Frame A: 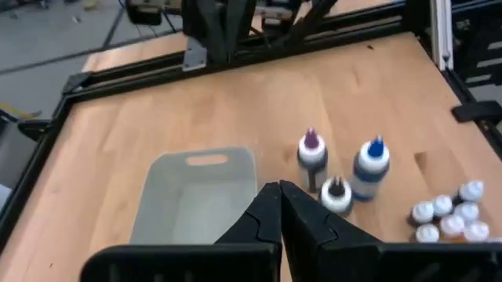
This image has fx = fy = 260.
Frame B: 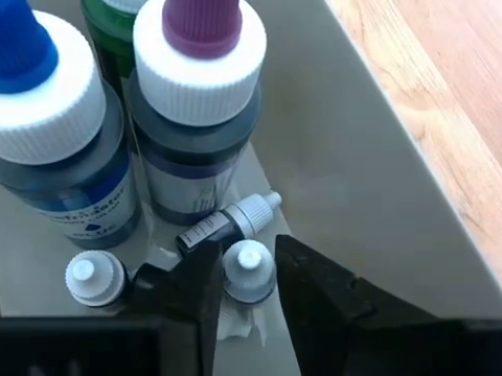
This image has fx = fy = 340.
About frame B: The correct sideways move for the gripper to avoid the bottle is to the right.
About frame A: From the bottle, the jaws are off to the left as seen in the photo.
